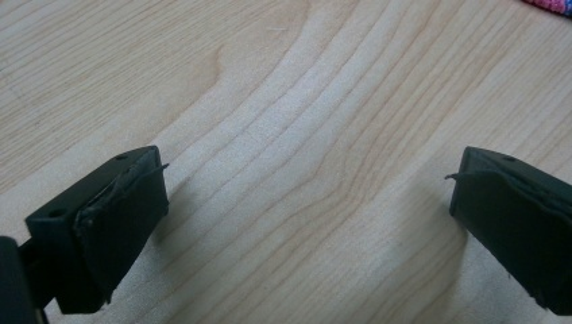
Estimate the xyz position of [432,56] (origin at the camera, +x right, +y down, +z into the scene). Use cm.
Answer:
(6.1, -4.4, 12.1)

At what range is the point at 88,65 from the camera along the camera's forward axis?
4.60 inches

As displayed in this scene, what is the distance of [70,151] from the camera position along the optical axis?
4.03 inches

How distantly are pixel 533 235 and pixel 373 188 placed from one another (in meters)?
0.044

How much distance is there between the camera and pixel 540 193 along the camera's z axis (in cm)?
6.1

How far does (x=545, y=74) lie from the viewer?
11.8 cm

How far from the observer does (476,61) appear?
12.0 centimetres

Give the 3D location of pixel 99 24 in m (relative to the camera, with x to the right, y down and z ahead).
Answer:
(-0.080, -0.059, 0.125)

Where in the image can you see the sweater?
(549,4)

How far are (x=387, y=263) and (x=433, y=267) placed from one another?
14 millimetres

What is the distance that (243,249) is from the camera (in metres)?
0.090

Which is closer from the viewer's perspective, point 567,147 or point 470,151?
point 470,151

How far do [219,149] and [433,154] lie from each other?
0.248 feet

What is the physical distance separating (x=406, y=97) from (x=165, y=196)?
0.305 ft

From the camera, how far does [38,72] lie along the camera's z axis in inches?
4.53

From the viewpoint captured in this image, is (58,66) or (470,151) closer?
(470,151)

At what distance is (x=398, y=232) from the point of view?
92 millimetres

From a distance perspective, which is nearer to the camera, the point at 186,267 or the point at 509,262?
the point at 509,262
